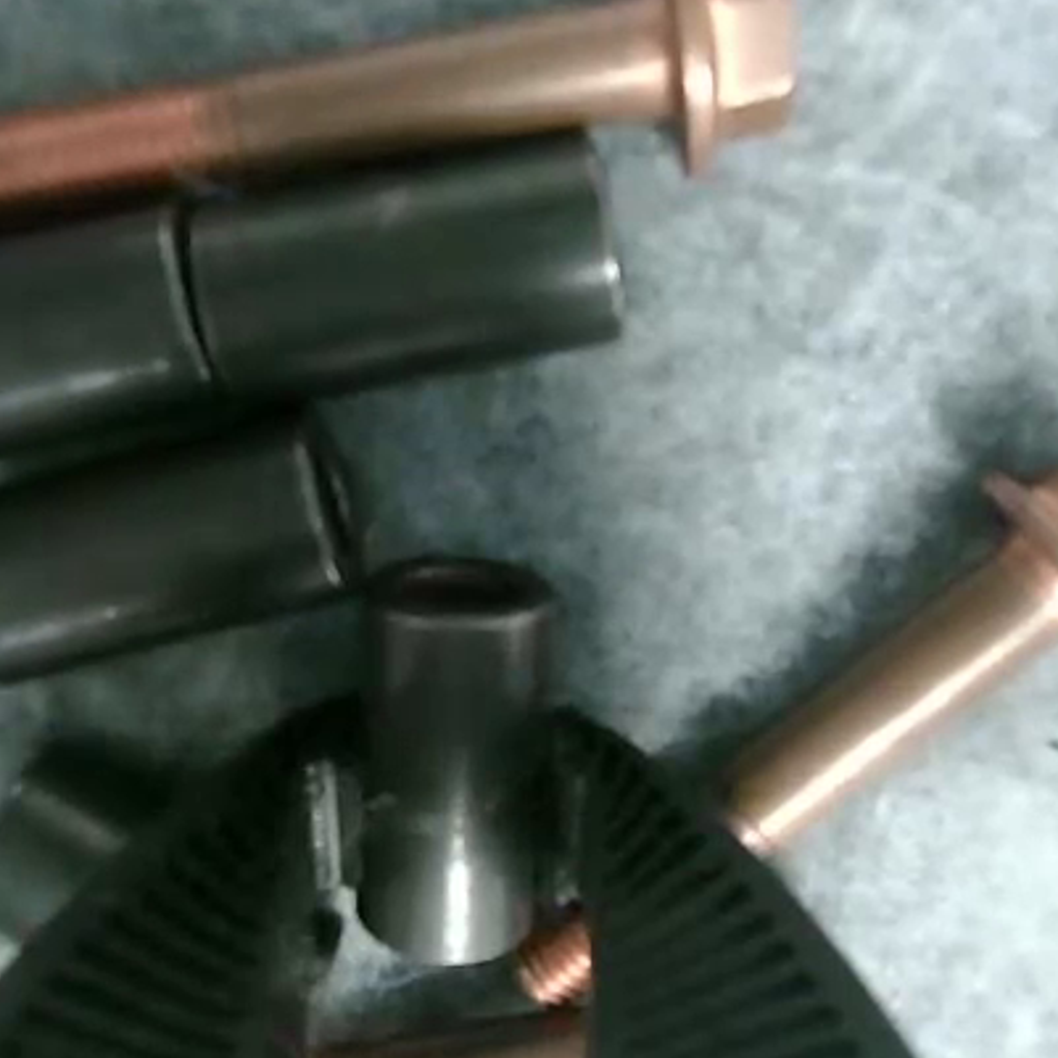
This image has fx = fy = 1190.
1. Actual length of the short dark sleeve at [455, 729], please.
4 centimeters
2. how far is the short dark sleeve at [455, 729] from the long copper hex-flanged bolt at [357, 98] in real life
5 centimeters
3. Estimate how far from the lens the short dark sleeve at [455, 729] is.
10 centimeters
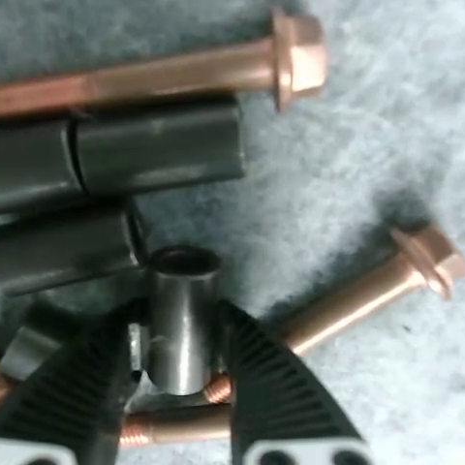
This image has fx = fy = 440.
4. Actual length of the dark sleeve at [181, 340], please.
4 centimeters
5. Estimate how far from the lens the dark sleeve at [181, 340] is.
10 centimeters
